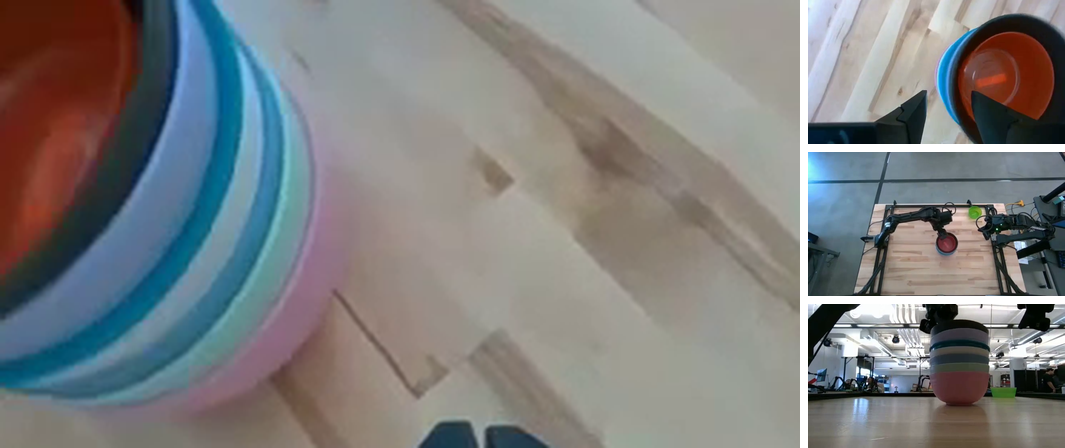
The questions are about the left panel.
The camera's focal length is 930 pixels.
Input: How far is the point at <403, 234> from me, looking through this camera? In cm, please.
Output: 39.2 cm
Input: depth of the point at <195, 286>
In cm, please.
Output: 27.8 cm
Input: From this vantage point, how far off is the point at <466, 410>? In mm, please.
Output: 352 mm
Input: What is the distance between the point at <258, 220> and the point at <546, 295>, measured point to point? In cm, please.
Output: 12.4 cm
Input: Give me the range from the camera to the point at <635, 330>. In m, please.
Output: 0.340 m
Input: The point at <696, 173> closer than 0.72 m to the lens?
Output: yes
